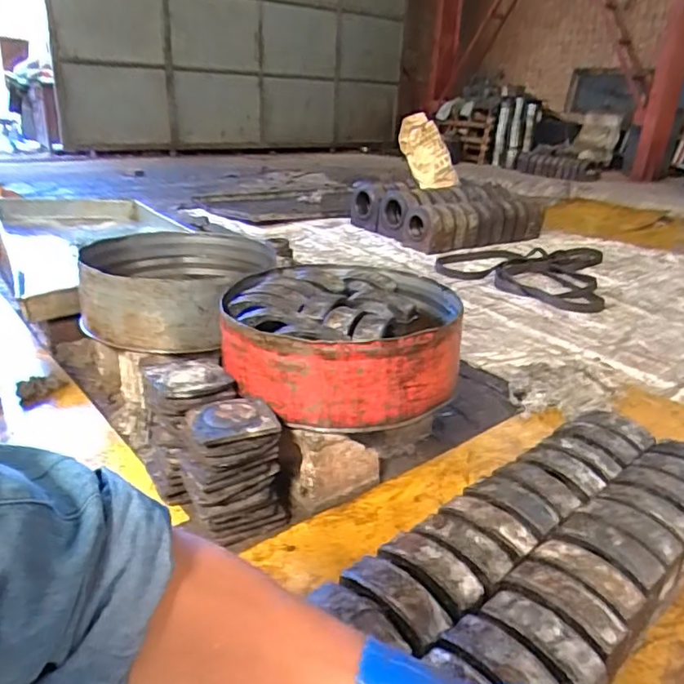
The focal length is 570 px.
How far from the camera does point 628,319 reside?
2.61m

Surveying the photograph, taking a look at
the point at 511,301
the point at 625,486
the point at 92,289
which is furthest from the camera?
the point at 511,301

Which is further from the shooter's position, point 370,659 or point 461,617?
point 461,617

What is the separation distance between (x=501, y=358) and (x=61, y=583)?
2036 millimetres

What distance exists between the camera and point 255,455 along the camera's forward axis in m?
1.15

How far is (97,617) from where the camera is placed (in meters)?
0.32

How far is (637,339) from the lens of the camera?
7.803ft

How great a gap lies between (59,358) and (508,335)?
5.804 ft

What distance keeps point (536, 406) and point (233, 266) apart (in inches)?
44.77

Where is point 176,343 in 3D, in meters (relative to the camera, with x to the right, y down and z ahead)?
(-0.462, 0.003, 1.605)

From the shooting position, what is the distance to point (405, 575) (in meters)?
0.88

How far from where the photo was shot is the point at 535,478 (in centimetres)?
112.5

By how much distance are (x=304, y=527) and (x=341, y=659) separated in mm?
958

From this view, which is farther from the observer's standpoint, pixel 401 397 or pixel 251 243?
pixel 251 243

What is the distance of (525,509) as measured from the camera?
1034mm

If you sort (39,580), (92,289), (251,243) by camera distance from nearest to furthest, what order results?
(39,580), (92,289), (251,243)

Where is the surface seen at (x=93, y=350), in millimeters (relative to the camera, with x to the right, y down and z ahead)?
(-855, 29, 1976)

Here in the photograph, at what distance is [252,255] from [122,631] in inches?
70.36

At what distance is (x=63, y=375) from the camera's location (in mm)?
1837

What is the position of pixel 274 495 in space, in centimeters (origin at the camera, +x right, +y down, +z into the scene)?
(-14.5, 33.1, 123.6)

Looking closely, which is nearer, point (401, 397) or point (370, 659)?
point (370, 659)

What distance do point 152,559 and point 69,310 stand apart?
1.79 meters

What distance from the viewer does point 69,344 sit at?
2.00 m
